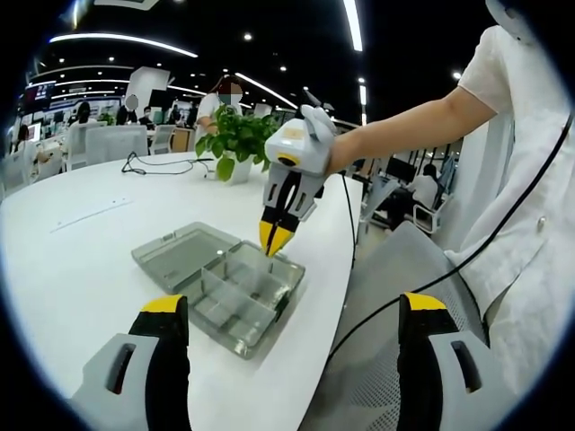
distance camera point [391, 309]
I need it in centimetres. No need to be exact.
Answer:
20 centimetres
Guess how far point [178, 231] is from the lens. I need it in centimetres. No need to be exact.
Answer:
30 centimetres
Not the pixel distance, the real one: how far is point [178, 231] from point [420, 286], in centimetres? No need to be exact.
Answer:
39 centimetres
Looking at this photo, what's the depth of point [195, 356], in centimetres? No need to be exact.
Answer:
14 centimetres
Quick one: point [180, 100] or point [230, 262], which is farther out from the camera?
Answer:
point [180, 100]
